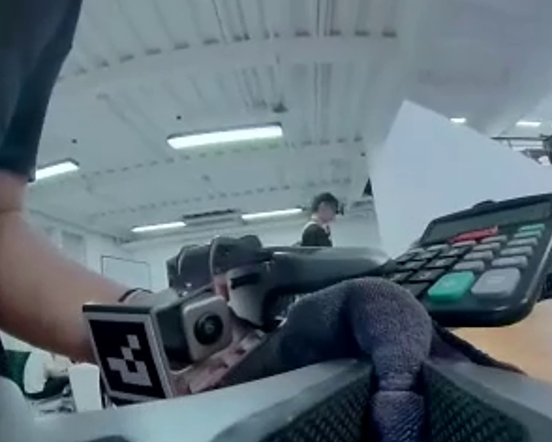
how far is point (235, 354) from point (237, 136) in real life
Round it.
3.1 meters.
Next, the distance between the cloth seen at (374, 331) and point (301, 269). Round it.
0.1 meters.
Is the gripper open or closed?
Closed on dark fabric.
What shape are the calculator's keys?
The calculator's keys are rounded rectangles.
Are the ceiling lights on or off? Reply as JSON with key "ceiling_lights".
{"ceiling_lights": "on"}
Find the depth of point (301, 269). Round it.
0.2 meters.
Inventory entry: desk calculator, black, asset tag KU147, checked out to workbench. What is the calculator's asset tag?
The calculator's asset tag is KU147.
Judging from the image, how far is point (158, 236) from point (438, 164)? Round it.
5.1 meters.
